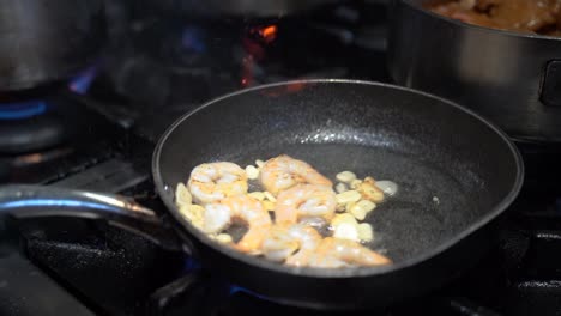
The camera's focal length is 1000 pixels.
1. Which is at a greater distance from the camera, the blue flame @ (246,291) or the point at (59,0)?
point at (59,0)
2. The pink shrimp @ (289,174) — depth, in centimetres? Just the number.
77.3
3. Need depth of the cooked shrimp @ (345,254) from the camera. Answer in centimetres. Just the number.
65.9
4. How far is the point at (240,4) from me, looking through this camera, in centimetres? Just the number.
92.0
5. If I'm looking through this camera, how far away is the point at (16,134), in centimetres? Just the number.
89.1
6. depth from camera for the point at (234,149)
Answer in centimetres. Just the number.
84.0
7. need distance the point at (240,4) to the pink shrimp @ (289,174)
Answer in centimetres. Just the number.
21.8
